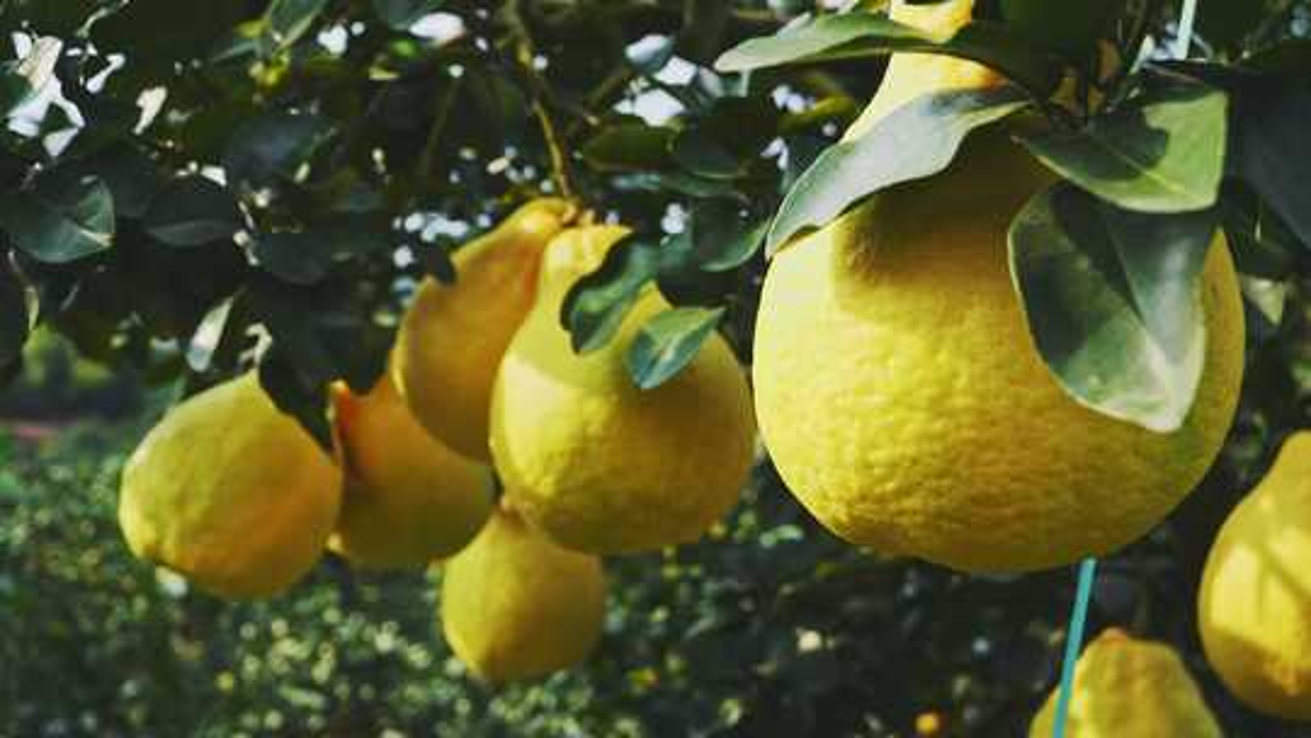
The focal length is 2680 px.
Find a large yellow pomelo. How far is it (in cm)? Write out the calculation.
Position in the image: (615, 426)
Opposite edges: (545, 258), (690, 540)
Span in the image = √((690 - 545)² + (540 - 258)²) = 317 px
True span ≈ 16.5 cm
Distance from the camera = focal length · true span / span in the image = 2680 · 16.5 / 317 = 139.5 cm
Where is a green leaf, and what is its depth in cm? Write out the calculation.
Position in the image: (897, 40)
Opposite edges: (719, 57), (1059, 66)
Span in the image = √((1059 - 719)² + (66 - 57)²) = 340 px
True span ≈ 13.1 cm
Distance from the camera = focal length · true span / span in the image = 2680 · 13.1 / 340 = 103.3 cm
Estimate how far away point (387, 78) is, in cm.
168.2
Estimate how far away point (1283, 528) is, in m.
1.488
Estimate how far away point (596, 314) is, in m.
1.402
